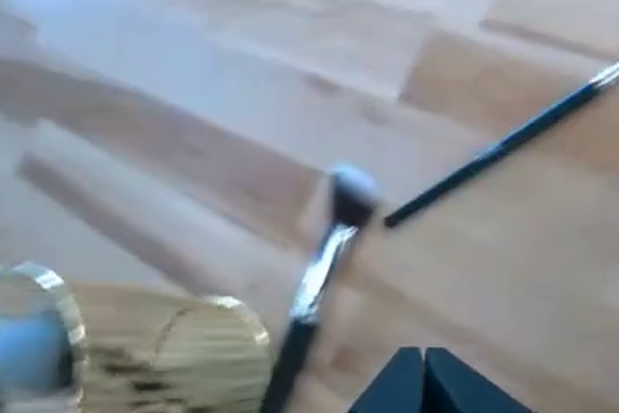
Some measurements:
Need depth of the dark brush handle located at 301,333 from the camera. No need to be exact. Don't use digits.
Answer: twenty-three centimetres
How far is the fluffy dark-handled brush located at 355,191 beyond where the jaws currently end, along the gripper axis? No need to be exact. Don't use digits.
Answer: fourteen centimetres
By how much, and which way, is the fluffy dark-handled brush located at 355,191 off to the side of the gripper? No need to be exact. Don't use digits.
Answer: two centimetres left
Compared with the jaws, is the dark brush handle located at 301,333 on the left or the right?
Answer: left
